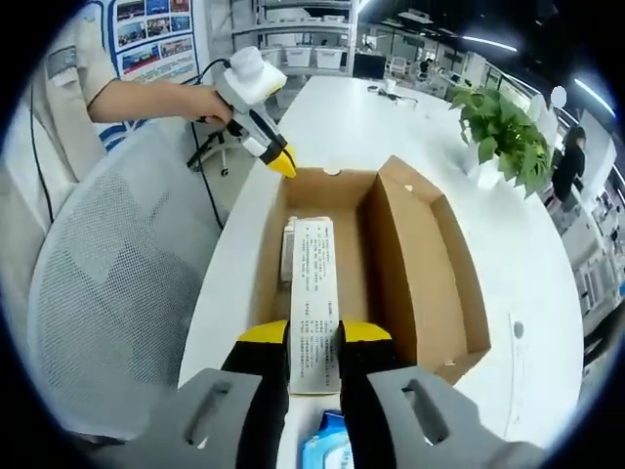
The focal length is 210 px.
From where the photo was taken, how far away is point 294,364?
0.091 m

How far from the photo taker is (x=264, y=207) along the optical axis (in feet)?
1.243

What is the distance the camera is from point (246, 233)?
0.343m

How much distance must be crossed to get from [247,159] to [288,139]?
137.9cm

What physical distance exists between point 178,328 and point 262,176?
347 mm

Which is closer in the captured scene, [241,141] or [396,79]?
[241,141]

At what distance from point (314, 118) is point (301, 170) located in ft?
1.456

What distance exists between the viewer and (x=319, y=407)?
0.185m

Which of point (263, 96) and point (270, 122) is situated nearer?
point (263, 96)

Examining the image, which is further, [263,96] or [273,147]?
[273,147]

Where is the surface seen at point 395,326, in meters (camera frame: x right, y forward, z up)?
(0.096, 0.209, -0.112)

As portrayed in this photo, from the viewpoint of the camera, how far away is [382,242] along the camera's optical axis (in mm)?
280

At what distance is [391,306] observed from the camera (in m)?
0.228

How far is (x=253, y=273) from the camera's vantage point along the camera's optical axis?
0.981ft

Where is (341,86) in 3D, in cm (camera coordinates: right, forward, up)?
(16.7, 99.8, 86.1)

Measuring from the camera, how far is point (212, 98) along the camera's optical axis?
205 millimetres

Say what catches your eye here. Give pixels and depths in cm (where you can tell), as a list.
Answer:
- long white carton [314,283]: 12.3 cm
- grey mesh chair [107,293]
- blue packet [327,454]

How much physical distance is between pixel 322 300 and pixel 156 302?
0.772ft
